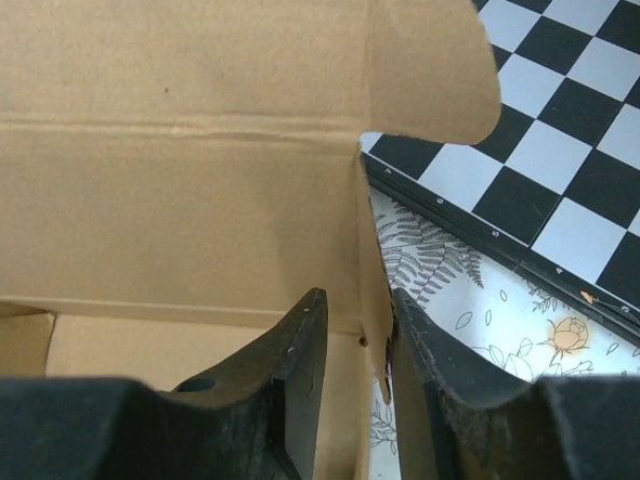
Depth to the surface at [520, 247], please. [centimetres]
24 centimetres
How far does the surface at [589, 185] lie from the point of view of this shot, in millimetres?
243 millimetres
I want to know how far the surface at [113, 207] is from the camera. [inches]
6 inches
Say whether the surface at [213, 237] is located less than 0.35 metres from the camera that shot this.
yes
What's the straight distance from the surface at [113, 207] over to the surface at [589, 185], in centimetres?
23 centimetres
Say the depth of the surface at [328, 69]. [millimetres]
117 millimetres
